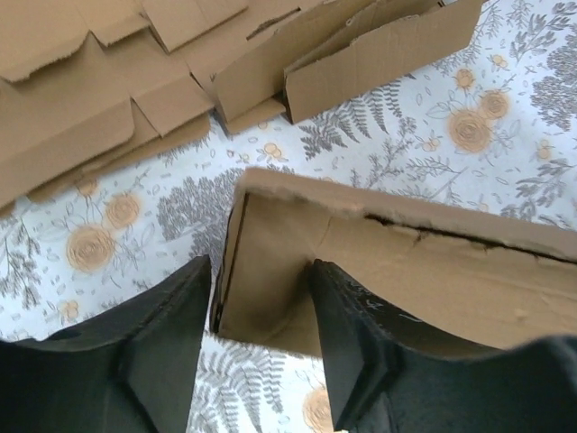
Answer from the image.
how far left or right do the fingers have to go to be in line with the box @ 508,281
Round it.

Right 10 cm

